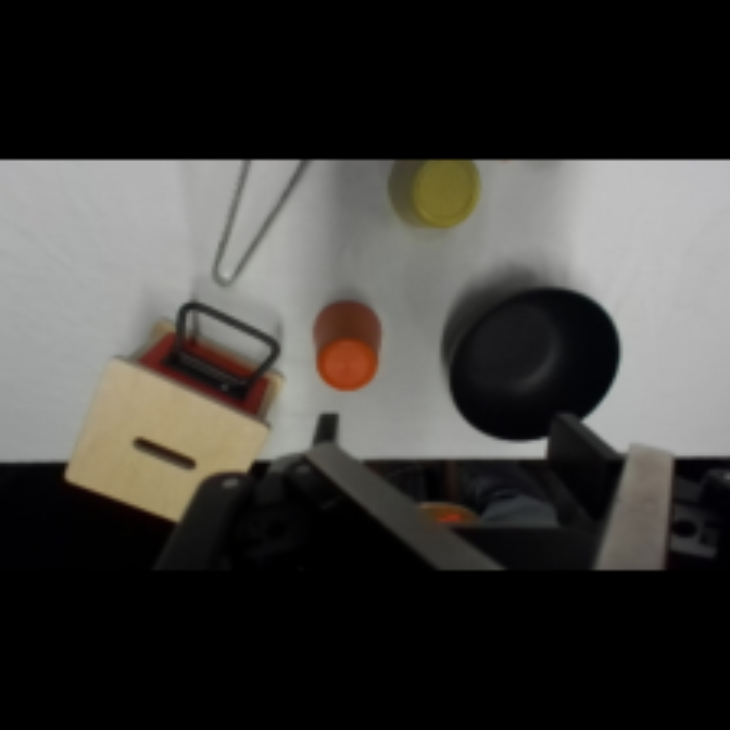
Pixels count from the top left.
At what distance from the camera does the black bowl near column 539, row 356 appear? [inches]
18.5 inches
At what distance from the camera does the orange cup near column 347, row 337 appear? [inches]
14.7 inches
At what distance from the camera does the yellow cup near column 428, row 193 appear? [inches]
12.4 inches
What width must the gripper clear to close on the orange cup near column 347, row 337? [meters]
0.060 meters
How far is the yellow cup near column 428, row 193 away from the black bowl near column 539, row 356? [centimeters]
25.4 centimeters
